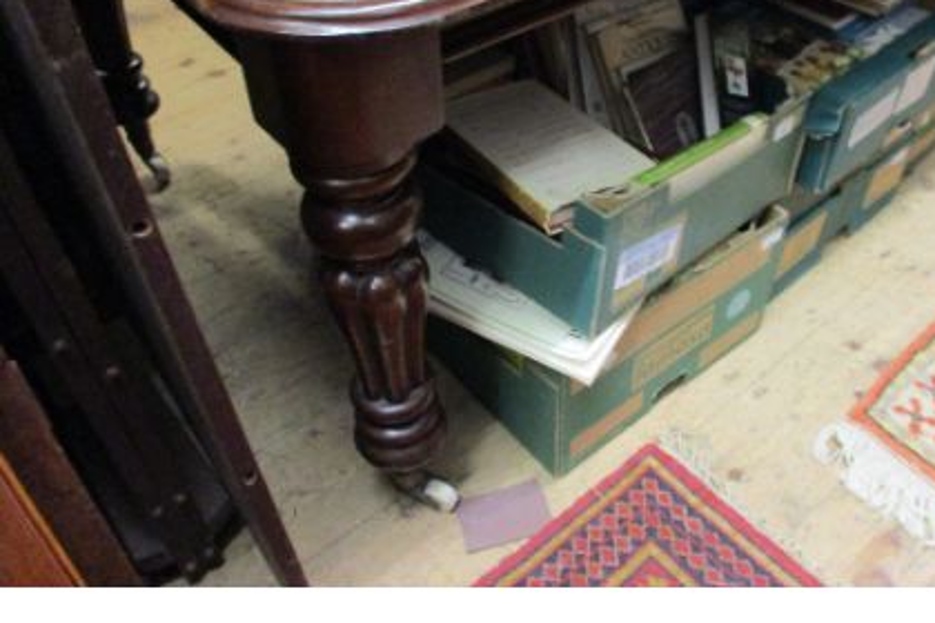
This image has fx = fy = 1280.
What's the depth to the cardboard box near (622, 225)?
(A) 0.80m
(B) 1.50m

(B)

